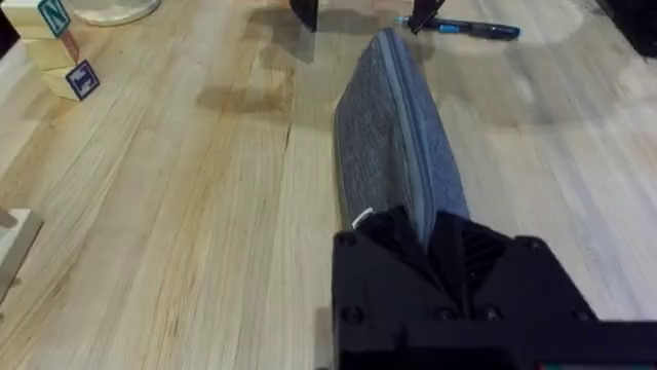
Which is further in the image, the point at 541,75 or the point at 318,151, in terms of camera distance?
the point at 541,75

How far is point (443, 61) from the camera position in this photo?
15.91 inches

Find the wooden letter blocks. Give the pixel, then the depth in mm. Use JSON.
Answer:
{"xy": [56, 46], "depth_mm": 325}

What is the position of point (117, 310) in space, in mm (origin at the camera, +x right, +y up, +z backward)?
(-134, -78, -241)

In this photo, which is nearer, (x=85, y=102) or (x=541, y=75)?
(x=85, y=102)

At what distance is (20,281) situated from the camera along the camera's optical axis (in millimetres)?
252

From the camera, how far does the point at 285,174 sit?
0.309 meters

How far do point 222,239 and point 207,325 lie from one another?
0.061 m

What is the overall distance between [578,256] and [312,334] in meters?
0.197

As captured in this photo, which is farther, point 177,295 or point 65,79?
point 65,79

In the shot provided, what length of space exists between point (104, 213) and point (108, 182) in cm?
3.0

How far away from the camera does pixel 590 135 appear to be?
1.119 ft

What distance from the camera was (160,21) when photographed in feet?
1.461

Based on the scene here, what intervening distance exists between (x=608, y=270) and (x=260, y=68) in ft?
1.144

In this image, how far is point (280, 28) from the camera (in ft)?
1.436

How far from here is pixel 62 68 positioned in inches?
13.47

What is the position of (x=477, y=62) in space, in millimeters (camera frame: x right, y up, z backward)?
(164, 137, -404)

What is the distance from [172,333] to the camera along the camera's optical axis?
9.16 inches
